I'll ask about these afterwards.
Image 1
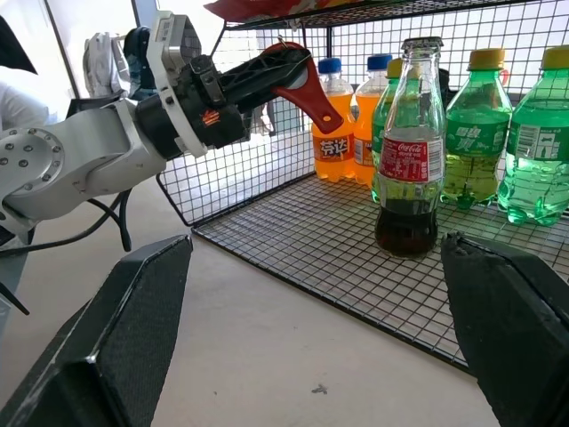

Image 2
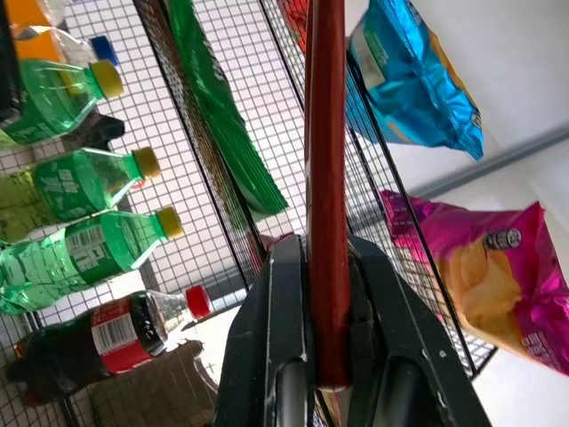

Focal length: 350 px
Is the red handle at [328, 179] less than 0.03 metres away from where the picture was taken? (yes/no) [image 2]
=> no
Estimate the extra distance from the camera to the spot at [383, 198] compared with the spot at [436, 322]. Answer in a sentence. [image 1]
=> The distance from the camera to the spot at [383, 198] exceeds that to the spot at [436, 322] by 0.063 metres.
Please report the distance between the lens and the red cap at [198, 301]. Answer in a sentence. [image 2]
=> As far as I can tell, the red cap at [198, 301] is 0.303 metres from the camera.
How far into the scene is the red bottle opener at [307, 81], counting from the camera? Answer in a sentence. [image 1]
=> Looking through the camera, the red bottle opener at [307, 81] is about 0.275 metres away.
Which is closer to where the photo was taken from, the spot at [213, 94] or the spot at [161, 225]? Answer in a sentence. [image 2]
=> Between the spot at [213, 94] and the spot at [161, 225], the one closer to the camera is the spot at [213, 94].
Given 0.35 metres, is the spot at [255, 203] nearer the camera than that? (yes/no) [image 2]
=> yes
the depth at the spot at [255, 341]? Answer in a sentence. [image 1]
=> From where the picture was taken, the spot at [255, 341] is about 0.245 metres away.
